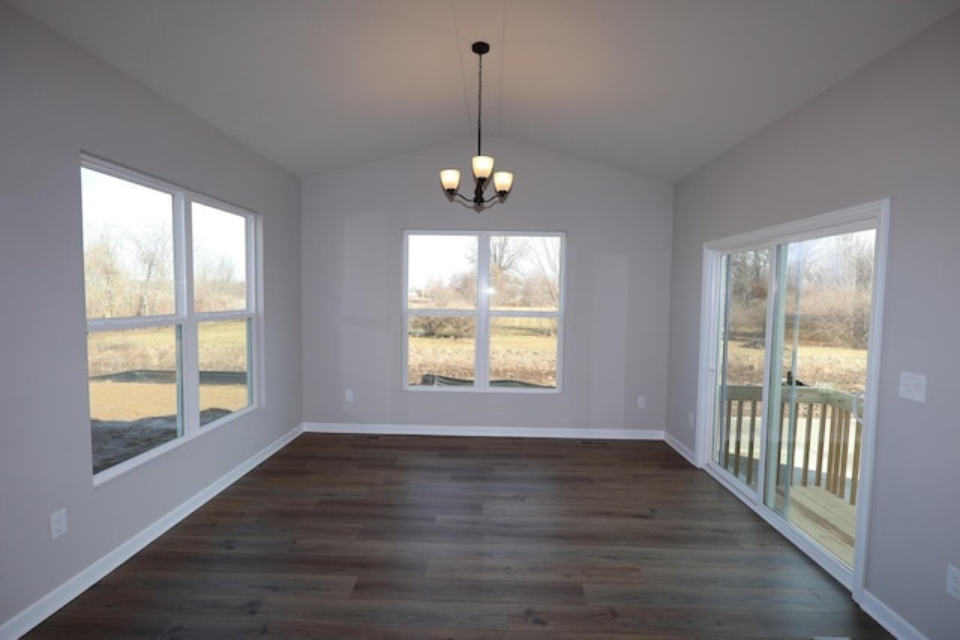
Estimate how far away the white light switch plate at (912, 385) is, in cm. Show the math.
Opposite edges: (913, 372), (913, 401)
True size ≈ 12.7 cm
Size in the image = 401 - 372 = 29 px
Focal length ≈ 490 px
Distance = focal length × true size / size in the image = 490 × 12.7 / 29 = 214.6 cm
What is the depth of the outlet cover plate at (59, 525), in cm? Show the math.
Opposite edges: (58, 510), (58, 538)
True size ≈ 13.0 cm
Size in the image = 538 - 510 = 28 px
Distance = focal length × true size / size in the image = 490 × 13.0 / 28 = 227.5 cm
